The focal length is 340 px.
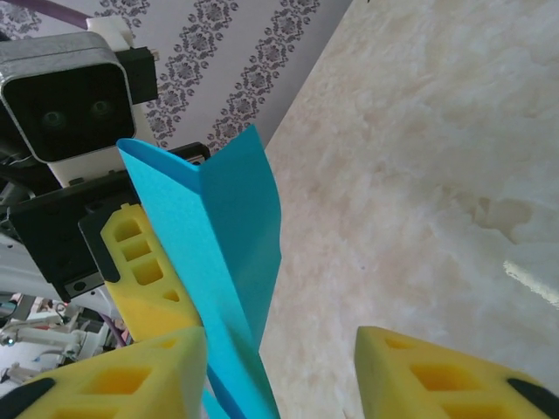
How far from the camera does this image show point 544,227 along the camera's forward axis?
0.206 m

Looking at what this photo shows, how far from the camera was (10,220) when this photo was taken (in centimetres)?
14.1

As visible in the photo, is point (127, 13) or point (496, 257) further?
point (127, 13)

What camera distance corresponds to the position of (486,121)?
0.272m

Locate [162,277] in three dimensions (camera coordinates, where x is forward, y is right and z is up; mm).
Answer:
(138, -47, -26)

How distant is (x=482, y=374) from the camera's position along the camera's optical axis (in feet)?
0.211

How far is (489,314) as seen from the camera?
0.213 meters

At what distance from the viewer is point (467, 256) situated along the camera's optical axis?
0.790 ft

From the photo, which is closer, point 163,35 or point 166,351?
point 166,351

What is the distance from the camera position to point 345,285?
33.5cm

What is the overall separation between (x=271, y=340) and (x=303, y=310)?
6.3 cm

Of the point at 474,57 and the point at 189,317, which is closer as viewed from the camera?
the point at 189,317

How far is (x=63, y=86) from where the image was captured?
0.393 feet

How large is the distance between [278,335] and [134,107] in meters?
0.313

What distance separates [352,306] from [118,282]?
23.2 centimetres

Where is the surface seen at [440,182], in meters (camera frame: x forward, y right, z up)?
(0.287, 0.135, 0.026)

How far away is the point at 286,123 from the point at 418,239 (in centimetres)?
43.2
